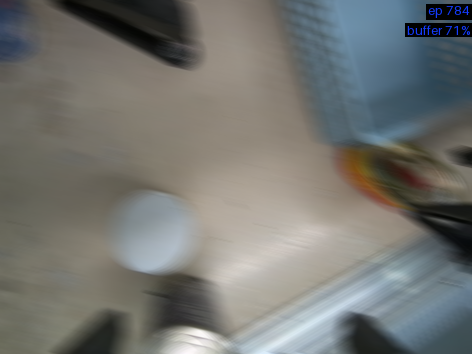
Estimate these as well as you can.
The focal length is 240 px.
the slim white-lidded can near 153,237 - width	6 centimetres
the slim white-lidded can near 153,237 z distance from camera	20 centimetres
